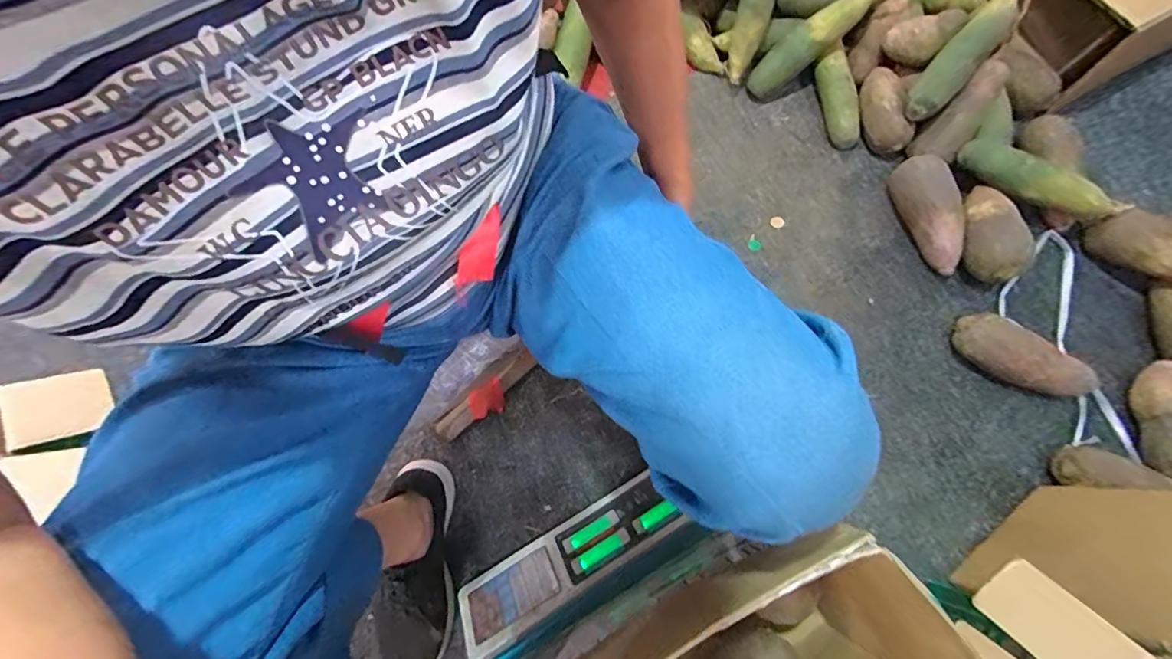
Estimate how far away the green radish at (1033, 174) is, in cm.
70.9
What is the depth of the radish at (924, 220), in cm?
72.3
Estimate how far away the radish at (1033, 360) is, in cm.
66.9
